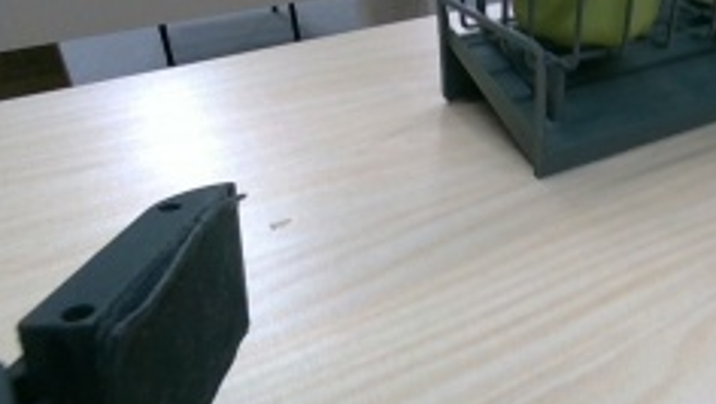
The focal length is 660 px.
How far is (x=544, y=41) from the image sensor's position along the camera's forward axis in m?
0.29

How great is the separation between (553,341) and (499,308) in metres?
0.02

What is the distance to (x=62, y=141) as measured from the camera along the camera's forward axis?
14.75 inches

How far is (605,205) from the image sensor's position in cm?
27.5

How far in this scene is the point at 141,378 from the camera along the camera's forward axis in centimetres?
7.5

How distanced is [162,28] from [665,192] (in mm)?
2219

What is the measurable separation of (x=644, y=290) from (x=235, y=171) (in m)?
0.20

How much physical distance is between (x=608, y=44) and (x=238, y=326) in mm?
244

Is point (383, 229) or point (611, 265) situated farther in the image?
point (383, 229)

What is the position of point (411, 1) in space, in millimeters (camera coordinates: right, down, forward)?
(150, -558, 1809)

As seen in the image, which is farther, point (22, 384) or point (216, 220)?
point (216, 220)

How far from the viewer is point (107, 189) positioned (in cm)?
32.7

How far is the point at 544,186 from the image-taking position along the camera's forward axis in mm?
292

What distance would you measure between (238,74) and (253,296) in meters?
0.22

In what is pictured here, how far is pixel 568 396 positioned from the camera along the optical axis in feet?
0.64

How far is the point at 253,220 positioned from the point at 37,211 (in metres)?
0.10

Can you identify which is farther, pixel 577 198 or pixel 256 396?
pixel 577 198

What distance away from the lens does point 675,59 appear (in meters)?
0.34

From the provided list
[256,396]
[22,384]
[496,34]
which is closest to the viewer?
[22,384]

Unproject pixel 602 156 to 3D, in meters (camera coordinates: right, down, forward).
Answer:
(0.117, -0.022, 0.302)

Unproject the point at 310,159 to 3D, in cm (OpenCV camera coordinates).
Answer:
(-2.2, -2.1, 33.3)

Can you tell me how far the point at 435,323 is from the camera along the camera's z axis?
22.8cm

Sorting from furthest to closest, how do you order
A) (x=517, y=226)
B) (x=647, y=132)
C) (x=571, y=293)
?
(x=647, y=132) > (x=517, y=226) > (x=571, y=293)
